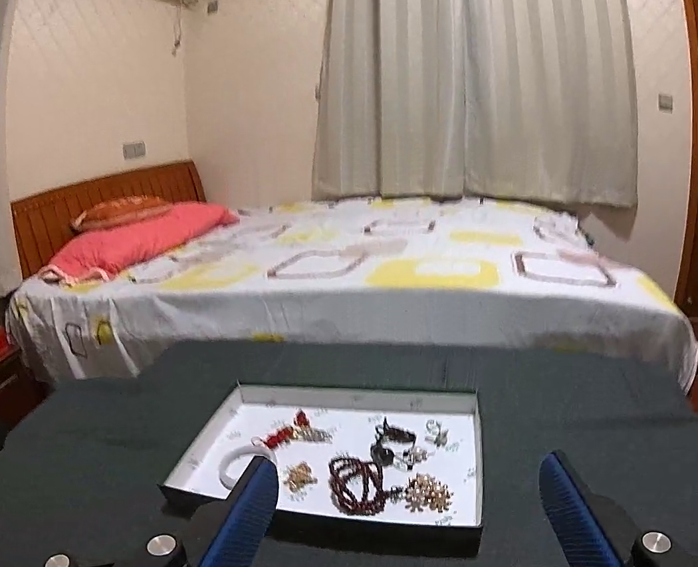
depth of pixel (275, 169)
229.1 cm

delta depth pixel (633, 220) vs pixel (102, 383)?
109.0 cm

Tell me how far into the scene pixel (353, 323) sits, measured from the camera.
76.2 cm

